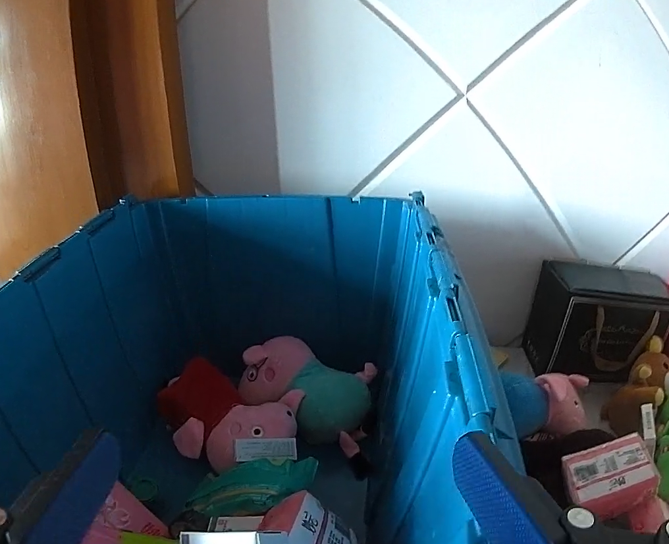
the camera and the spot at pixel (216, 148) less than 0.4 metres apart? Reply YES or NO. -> NO
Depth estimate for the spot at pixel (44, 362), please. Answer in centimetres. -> 31.6 centimetres
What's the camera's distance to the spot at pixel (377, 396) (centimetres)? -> 53.0 centimetres
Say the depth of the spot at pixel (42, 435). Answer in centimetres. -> 29.7 centimetres
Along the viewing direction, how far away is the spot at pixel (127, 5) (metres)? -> 0.426 metres
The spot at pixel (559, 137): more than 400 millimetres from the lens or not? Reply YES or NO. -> YES
